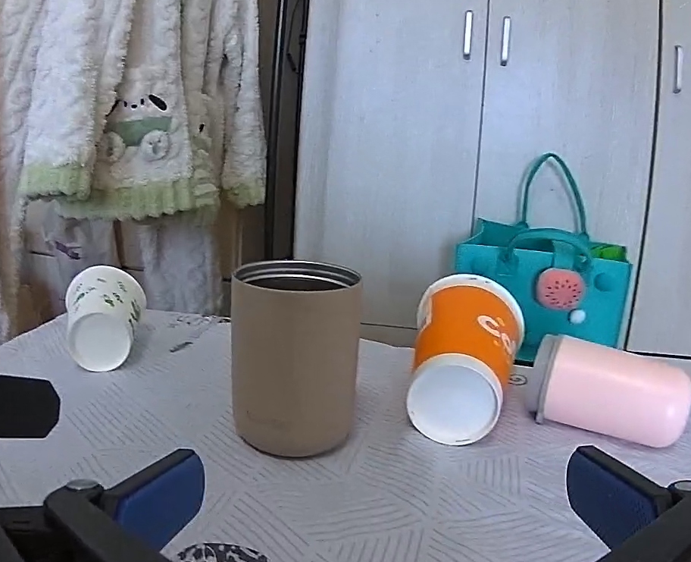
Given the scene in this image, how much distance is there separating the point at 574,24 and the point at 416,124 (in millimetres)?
379

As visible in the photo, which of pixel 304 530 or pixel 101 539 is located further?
pixel 304 530

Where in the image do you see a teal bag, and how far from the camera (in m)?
[544,283], 0.856 m

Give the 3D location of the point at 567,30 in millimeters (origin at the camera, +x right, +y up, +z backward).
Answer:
(419, 495, -961)

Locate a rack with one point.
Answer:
[282, 37]

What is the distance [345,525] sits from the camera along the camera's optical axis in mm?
259

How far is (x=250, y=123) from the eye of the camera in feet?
3.471

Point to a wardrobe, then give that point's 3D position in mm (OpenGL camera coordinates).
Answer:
(544, 63), at (374, 426, -984)

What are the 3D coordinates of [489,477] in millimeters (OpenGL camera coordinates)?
(83, -113, -305)

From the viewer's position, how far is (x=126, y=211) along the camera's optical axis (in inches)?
32.80

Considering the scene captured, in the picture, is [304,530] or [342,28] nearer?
[304,530]

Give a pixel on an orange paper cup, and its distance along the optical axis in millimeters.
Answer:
(464, 359), 334 millimeters

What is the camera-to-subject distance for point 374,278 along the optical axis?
1.131 m

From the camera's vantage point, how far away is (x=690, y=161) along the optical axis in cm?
96.5

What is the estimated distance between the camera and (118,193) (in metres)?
0.824

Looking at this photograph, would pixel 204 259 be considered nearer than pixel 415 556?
No

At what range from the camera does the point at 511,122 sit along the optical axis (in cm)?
102.1

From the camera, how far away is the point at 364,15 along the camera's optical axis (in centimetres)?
102.7

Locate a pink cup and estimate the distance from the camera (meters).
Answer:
(614, 389), 0.343 meters

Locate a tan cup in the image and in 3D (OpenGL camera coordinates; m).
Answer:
(295,357), at (-0.027, -0.041, -0.299)

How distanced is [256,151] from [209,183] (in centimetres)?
19.0

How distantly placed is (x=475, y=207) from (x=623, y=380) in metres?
0.756

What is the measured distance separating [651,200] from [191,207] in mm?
859
